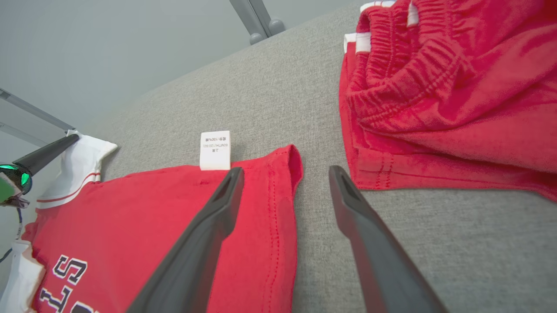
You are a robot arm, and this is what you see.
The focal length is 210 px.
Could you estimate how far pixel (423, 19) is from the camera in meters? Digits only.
0.120
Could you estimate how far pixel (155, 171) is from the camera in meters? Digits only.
0.209
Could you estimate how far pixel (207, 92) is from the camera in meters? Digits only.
0.261
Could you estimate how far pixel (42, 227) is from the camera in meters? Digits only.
0.275
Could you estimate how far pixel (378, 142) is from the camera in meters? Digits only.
0.116
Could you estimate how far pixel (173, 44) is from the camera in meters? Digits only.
0.590
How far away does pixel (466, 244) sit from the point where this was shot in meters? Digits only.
0.096
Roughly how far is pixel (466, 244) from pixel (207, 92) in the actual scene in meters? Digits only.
0.266
